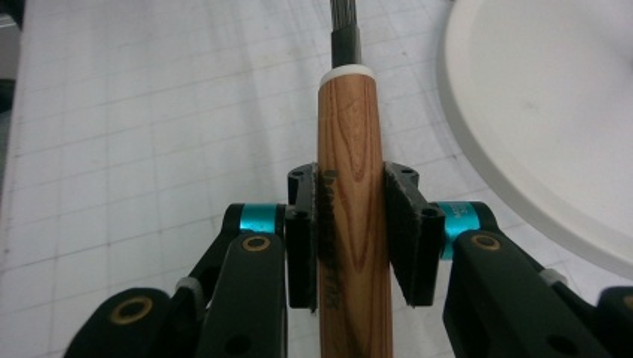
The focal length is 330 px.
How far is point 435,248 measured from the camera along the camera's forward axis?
0.069 metres

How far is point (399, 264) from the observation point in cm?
7.7

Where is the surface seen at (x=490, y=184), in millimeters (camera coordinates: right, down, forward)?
(80, 3, 149)

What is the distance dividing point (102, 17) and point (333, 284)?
0.225 metres

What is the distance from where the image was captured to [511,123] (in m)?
0.151

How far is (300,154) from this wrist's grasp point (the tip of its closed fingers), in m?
0.054

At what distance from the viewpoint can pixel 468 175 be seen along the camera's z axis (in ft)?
0.501

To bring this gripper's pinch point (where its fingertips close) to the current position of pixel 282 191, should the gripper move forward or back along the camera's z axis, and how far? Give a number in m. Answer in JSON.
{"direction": "forward", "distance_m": 0.040}

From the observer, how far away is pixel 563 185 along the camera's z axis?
0.454 ft

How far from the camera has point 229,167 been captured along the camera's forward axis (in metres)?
0.158

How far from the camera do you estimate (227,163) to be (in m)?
0.159

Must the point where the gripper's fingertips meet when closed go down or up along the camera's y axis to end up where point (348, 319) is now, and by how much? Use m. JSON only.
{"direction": "down", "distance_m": 0.025}

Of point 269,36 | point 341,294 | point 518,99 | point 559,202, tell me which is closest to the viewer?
point 341,294

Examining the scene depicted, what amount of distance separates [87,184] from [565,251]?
8.72 inches

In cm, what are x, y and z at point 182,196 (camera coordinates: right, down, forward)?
(-6.3, 0.8, 15.4)

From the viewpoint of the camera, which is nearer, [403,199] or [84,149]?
[403,199]

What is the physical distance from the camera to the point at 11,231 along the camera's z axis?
5.91 inches

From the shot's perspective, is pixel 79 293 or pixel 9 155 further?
pixel 9 155

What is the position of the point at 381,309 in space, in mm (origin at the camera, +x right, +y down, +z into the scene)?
(15, 30, 75)

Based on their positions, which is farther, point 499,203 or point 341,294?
point 499,203

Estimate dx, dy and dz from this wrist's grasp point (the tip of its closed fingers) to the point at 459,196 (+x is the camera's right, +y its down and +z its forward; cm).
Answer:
(5.7, 0.2, 3.7)

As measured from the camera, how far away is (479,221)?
0.237ft

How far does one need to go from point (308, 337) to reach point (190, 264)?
0.194 feet

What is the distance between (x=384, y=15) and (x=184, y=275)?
178 mm

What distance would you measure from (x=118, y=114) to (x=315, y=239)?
0.153 metres

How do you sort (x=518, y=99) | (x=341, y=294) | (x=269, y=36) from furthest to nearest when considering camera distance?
(x=269, y=36) > (x=518, y=99) > (x=341, y=294)

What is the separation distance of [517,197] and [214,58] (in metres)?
0.171
